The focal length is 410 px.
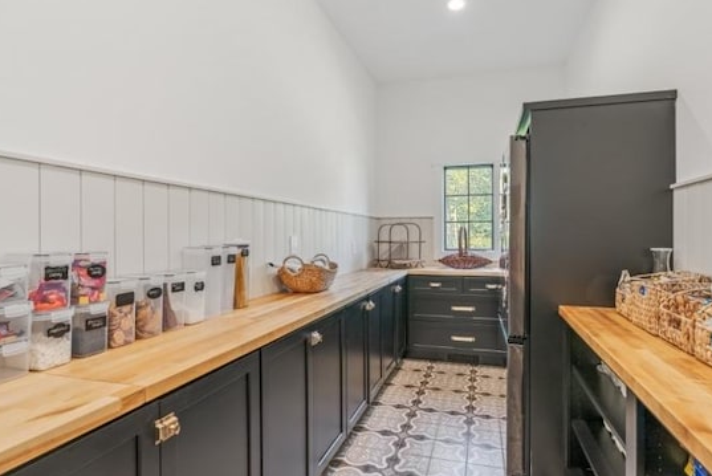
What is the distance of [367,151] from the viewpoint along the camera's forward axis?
456cm

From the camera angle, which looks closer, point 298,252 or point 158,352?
point 158,352

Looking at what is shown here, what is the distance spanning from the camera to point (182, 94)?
1.79 m

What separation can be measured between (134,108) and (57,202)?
1.56 feet

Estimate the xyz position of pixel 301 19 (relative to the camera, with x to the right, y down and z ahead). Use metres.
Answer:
(-0.39, -1.57, 2.95)

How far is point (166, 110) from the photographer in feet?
5.58

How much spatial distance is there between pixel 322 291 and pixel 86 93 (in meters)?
1.52

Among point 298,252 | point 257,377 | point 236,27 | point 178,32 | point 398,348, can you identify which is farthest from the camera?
point 398,348

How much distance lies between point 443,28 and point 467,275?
7.22 ft

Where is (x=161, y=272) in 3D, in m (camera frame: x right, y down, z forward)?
(-0.74, 0.13, 1.58)

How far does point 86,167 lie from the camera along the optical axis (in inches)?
53.1

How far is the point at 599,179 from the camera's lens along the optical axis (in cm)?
185

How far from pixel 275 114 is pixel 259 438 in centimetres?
188

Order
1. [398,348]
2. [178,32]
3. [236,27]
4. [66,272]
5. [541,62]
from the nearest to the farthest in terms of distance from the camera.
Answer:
[66,272], [178,32], [236,27], [398,348], [541,62]

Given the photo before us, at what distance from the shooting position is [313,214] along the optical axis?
10.3ft

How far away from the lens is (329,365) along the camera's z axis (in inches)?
78.1

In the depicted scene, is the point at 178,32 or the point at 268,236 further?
the point at 268,236

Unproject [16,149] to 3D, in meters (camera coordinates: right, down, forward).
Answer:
(-0.94, -0.25, 1.17)

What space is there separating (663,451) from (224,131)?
6.97ft

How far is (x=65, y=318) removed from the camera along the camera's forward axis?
3.64 ft

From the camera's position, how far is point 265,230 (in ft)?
8.01

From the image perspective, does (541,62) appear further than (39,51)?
Yes

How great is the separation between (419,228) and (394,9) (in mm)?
2272
